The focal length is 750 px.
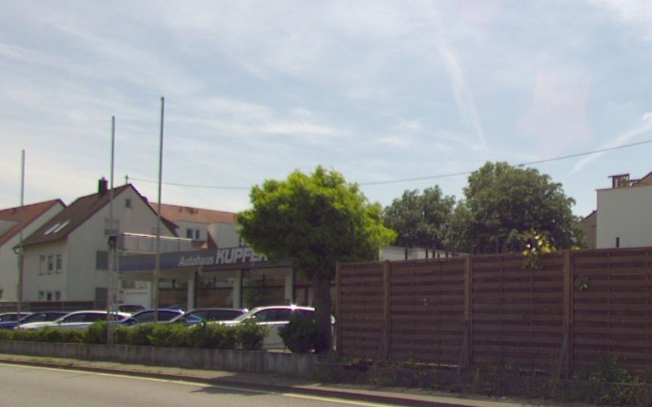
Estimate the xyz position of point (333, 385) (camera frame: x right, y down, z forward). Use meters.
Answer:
(0.14, 3.18, 13.32)

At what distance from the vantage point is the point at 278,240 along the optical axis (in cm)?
1591

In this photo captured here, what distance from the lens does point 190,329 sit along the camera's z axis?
72.0 ft

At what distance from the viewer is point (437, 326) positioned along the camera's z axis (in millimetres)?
12210

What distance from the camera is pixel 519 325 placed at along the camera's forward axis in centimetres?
1100

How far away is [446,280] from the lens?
1214 cm

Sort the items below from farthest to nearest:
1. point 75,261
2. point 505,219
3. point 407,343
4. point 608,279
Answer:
point 75,261 → point 505,219 → point 407,343 → point 608,279

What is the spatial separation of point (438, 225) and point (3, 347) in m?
38.7

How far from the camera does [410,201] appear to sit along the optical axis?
201 feet

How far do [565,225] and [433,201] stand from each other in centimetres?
1219

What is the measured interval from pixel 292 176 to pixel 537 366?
765 centimetres

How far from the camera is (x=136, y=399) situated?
13086mm

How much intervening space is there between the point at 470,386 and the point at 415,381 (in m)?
1.21

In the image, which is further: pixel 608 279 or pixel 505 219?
pixel 505 219

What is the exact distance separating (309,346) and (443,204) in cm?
4696

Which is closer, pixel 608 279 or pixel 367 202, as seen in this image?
pixel 608 279

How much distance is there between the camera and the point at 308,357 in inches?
574

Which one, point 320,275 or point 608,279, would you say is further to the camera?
point 320,275

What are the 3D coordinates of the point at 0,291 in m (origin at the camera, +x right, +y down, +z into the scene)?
(-31.08, 8.64, 78.23)

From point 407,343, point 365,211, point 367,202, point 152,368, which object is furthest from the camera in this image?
point 152,368

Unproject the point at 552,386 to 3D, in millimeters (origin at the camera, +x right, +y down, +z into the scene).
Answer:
(3192, 2502, 10041)

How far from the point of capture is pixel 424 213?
6011cm

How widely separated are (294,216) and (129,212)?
167 feet
